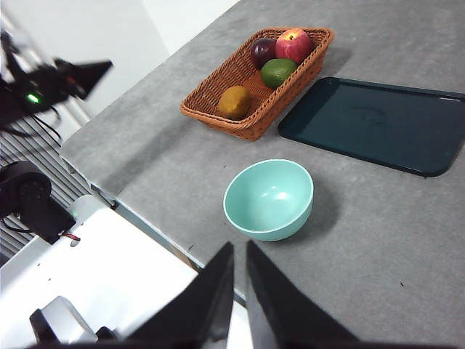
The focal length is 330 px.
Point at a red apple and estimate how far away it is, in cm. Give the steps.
Position in the image: (294, 45)
Opposite edges: (282, 57), (306, 33)
Size in pixels = sqrt((306 - 282)^2 + (57 - 33)^2) = 34 px
True size ≈ 6.2 cm
Distance = focal length * true size / size in pixels = 330 * 6.2 / 34 = 60.2 cm
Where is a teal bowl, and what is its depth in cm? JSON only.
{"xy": [269, 198], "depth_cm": 47.5}
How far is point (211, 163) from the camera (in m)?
0.582
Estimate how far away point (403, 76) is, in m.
0.558
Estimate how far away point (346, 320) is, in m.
0.342
